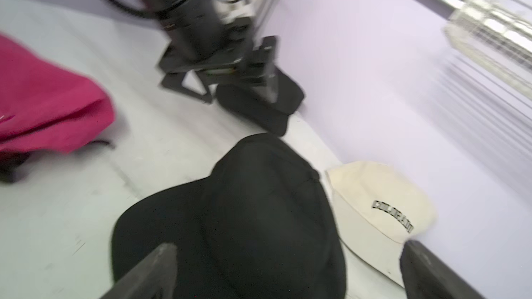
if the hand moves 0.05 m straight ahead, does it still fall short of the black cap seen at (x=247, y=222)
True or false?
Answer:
True.
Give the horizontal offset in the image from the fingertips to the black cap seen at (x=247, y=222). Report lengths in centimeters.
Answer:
3.9 cm to the left.
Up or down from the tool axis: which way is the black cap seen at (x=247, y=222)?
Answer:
Down.
